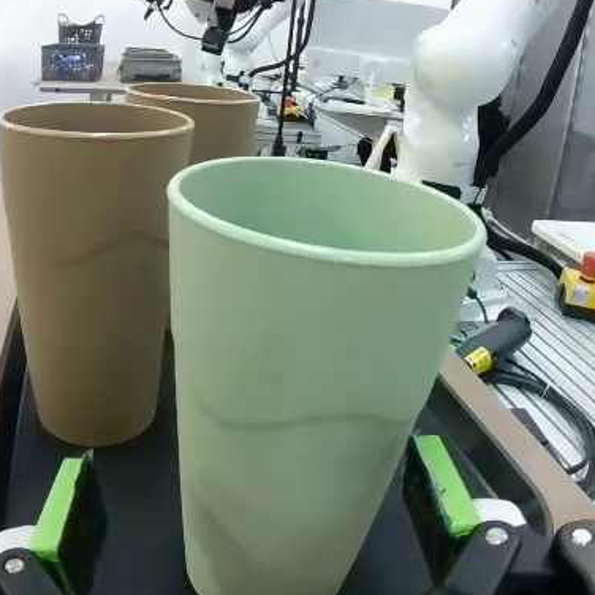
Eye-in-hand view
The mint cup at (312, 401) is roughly 7.2 centimetres across.
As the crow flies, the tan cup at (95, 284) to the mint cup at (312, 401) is 12.7 centimetres.
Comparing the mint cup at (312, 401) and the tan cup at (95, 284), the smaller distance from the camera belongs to the mint cup.
